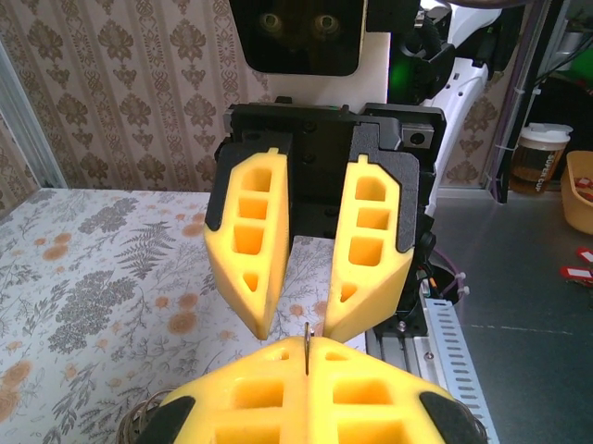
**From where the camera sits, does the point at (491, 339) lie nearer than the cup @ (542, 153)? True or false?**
true

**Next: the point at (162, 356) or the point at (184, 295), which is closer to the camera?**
the point at (162, 356)

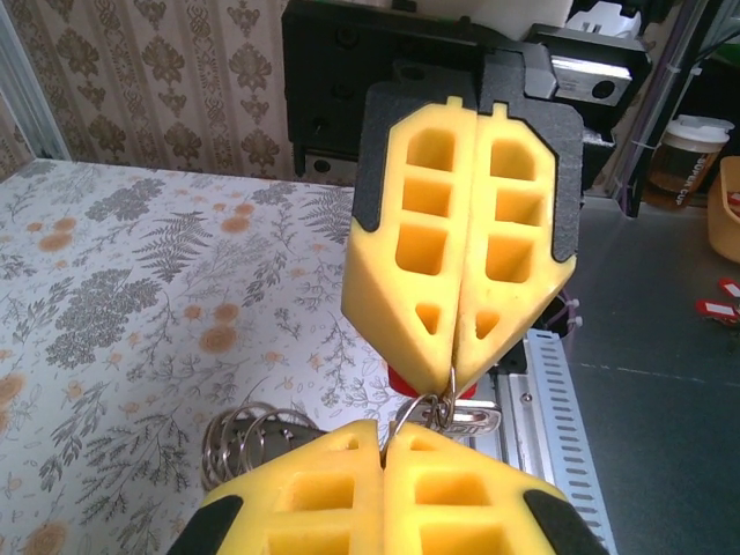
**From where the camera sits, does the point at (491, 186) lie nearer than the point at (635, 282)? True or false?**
true

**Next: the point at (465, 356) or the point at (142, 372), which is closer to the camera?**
the point at (465, 356)

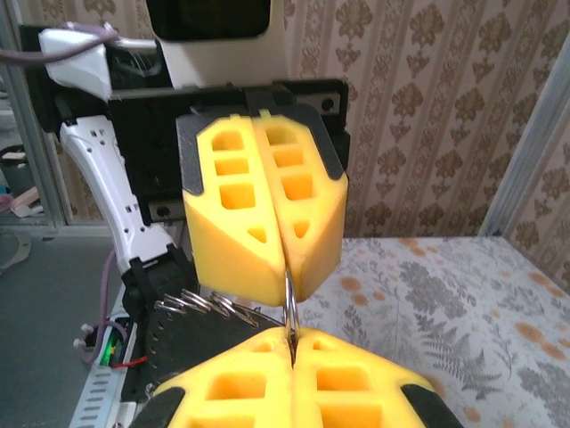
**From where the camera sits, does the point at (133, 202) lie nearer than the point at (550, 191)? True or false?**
true

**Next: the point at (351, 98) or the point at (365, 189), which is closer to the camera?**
the point at (351, 98)

